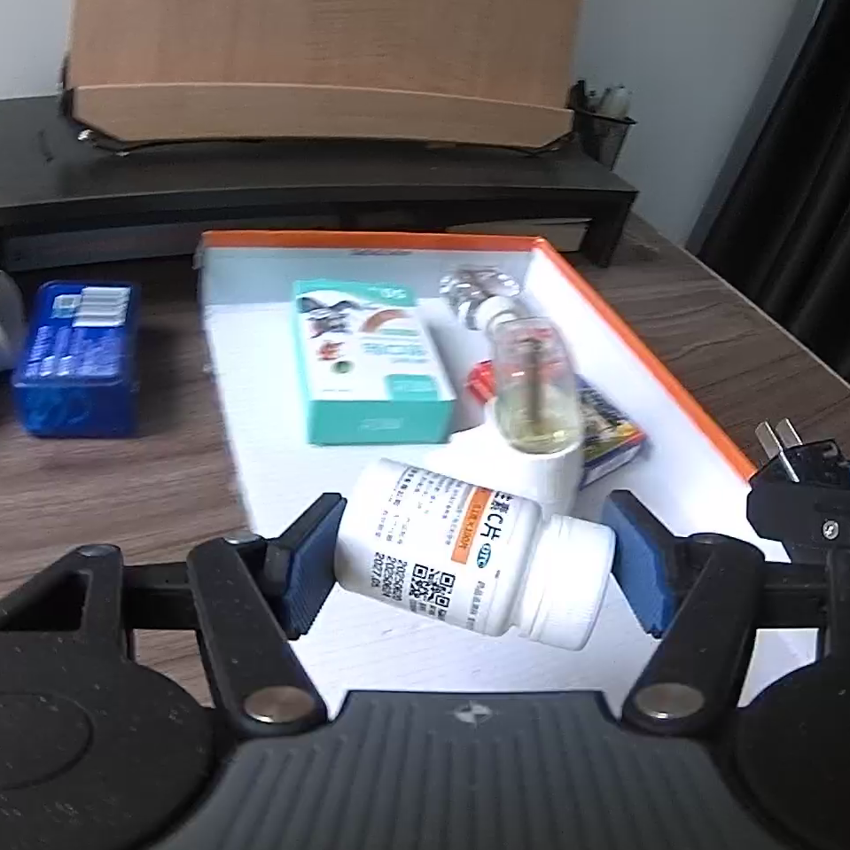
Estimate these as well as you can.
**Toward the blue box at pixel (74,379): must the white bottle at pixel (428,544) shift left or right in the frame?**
Left

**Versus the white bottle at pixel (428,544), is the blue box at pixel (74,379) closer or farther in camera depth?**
Farther

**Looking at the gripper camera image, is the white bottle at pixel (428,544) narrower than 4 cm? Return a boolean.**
True

